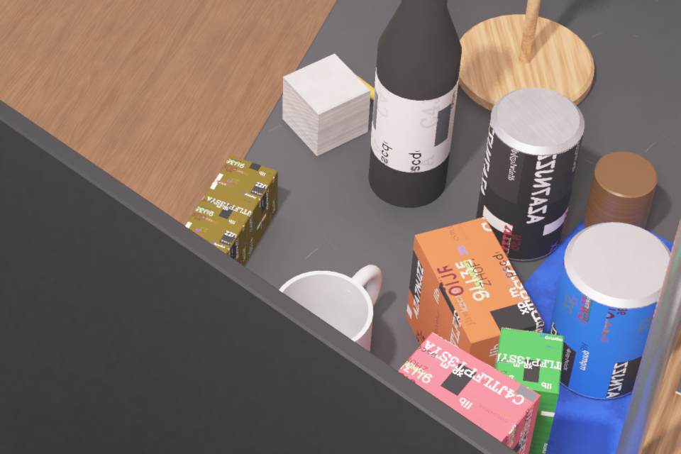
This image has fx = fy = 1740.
- What distance is there between the block at (325, 104) and the box at (467, 289)? Report lengths in cm. Just the number.
= 23.7
- I'd like to know which is nearer the camera: the can at (607, 306) or the block at (325, 104).
= can
- Work out whether the surface at (674, 313) or the surface at (579, 123) is the more distant one.
= surface at (579, 123)
- Where along the depth axis is the box at (467, 289), counting from the camera? Report lengths in cm. Just the number.
= 115.6
- Estimate the camera's range to the cylinder at (621, 190). Report lengths in cm. Just the number.
= 126.2
- Depth reading at the surface at (502, 274)? Report lengths in cm. Just the number.
= 116.6
